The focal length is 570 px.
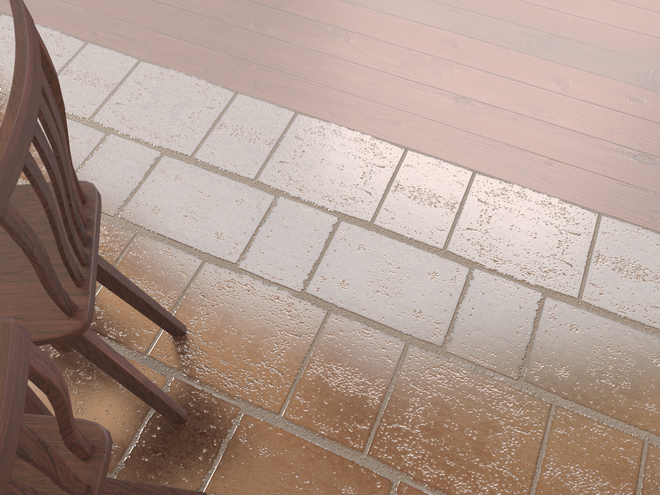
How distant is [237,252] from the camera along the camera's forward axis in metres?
2.19

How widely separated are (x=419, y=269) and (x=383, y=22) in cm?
138

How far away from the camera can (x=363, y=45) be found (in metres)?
2.76

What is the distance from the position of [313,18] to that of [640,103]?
62.5 inches

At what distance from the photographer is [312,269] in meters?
2.16

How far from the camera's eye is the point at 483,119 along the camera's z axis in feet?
8.28

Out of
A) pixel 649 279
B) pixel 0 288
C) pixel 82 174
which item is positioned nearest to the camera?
pixel 0 288

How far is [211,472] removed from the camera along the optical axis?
180 centimetres

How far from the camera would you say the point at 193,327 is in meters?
2.04

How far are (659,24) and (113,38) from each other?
269 centimetres

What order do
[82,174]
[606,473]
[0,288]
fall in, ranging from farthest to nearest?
[82,174] > [606,473] > [0,288]

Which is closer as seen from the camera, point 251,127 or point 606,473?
point 606,473

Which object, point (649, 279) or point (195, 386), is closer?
point (195, 386)

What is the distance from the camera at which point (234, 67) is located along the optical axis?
8.80 feet

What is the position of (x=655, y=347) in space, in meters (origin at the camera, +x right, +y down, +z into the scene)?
(1.14, 0.35, 2.01)

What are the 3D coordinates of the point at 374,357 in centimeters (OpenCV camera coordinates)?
(16, 38, 198)

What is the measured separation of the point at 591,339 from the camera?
2019 millimetres

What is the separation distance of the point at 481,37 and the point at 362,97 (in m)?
0.71

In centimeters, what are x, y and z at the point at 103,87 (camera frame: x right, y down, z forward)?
(-104, -73, 261)

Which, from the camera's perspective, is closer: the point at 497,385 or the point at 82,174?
the point at 497,385

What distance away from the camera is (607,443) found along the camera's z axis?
1.85 m

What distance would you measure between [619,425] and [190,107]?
2.10 metres

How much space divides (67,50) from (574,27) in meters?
2.47
